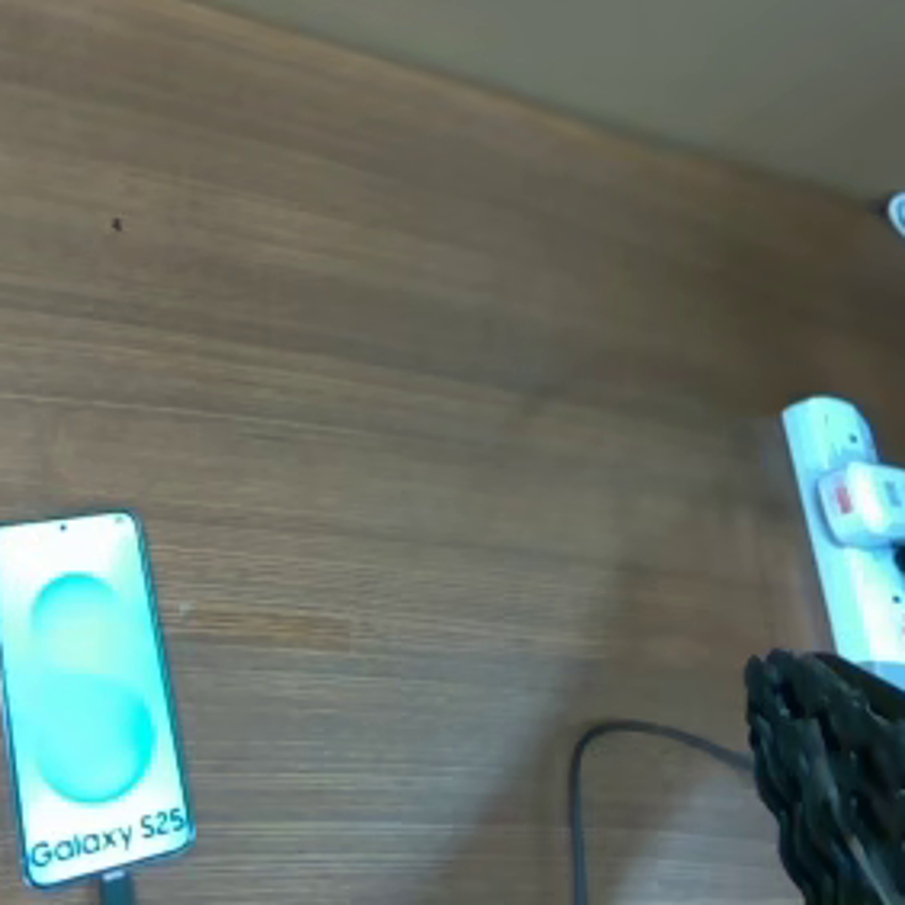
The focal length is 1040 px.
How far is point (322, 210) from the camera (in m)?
0.616
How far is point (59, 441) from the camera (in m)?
0.488
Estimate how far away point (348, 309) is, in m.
0.592
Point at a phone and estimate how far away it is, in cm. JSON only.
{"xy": [101, 803], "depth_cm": 42.0}
